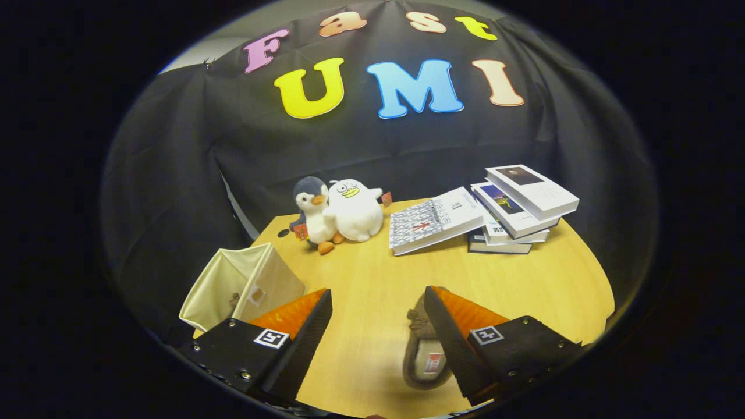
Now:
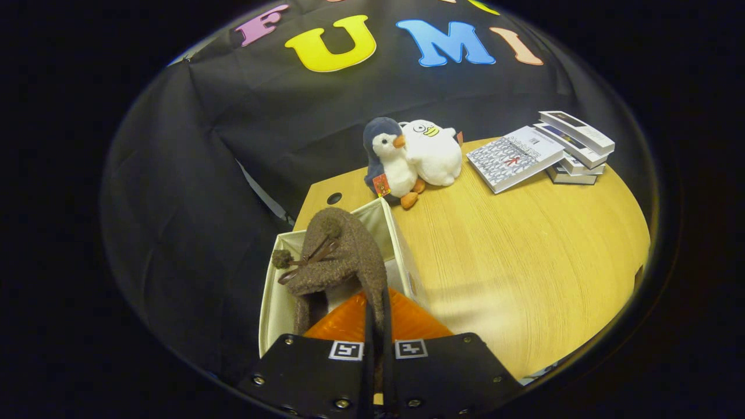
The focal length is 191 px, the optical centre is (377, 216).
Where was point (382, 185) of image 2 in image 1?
[301, 232]
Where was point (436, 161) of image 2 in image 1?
[347, 220]
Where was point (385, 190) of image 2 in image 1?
[303, 236]
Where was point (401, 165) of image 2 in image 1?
[319, 219]
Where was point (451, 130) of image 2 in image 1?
[378, 191]
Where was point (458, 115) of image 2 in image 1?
[409, 171]
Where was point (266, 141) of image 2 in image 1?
[248, 172]
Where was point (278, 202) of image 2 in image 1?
[253, 225]
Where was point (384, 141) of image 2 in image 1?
[304, 199]
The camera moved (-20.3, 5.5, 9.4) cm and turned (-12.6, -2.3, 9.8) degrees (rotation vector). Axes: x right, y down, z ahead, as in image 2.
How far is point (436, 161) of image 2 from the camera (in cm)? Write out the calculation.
Match in image 1: (347, 220)
Lens distortion: too large to triangulate
Depth by eye ≈ 40.4 cm
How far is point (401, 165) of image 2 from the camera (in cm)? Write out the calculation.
Match in image 1: (319, 219)
Lens distortion: too large to triangulate
Depth by eye ≈ 40.9 cm
